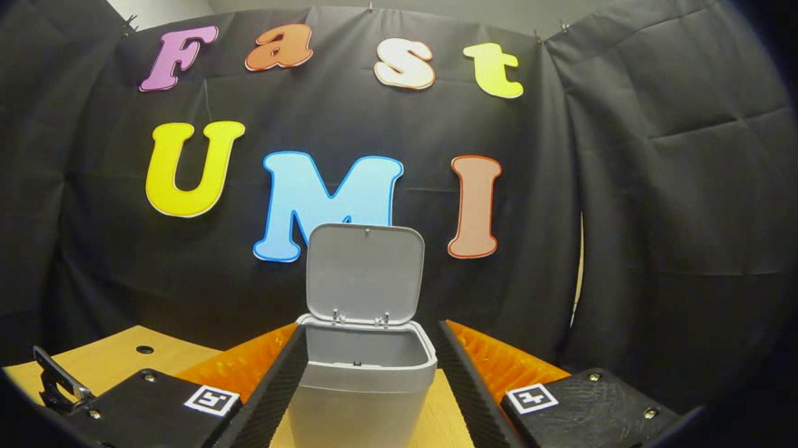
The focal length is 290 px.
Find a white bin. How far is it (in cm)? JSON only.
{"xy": [354, 410], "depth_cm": 25.2}
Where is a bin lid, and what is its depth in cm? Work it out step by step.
Pixel: (366, 258)
Endpoints: (307, 270), (422, 277)
Span in pixels = √((422 − 307)² + (277 − 270)²) = 115 px
Actual span ≈ 18.9 cm
Depth = focal length × actual span ÷ span in pixels = 290 × 18.9 ÷ 115 = 47.7 cm
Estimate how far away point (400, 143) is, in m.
0.700
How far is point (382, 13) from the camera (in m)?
0.798
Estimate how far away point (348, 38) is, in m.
0.761
